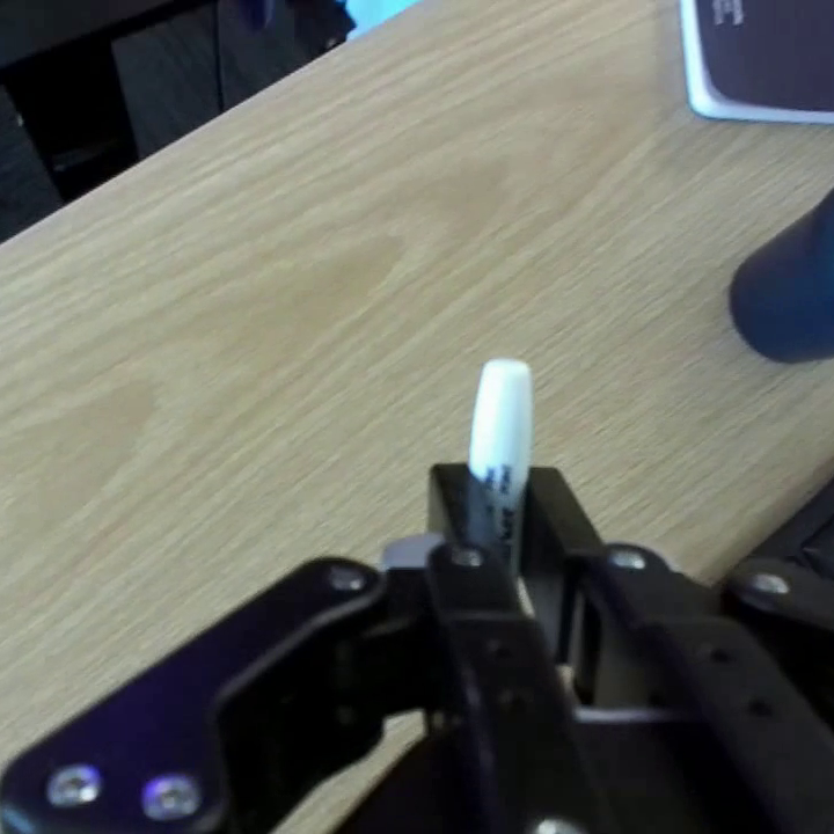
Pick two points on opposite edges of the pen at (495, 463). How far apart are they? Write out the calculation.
True size ≈ 1.2 cm
Edge pixels: (467, 460), (528, 467)
Apparent size = √((528 − 467)² + (467 − 460)²) = 61 px
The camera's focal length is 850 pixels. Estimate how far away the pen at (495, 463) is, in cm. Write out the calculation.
Distance from the camera = focal length × true size / apparent size = 850 × 1.2 / 61 = 16.7 cm
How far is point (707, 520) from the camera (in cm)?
38.9
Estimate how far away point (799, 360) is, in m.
0.393
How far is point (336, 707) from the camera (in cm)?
12.2
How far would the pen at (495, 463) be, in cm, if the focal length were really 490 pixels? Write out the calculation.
Distance from the camera = focal length × true size / apparent size = 490 × 1.2 / 61 = 9.6 cm
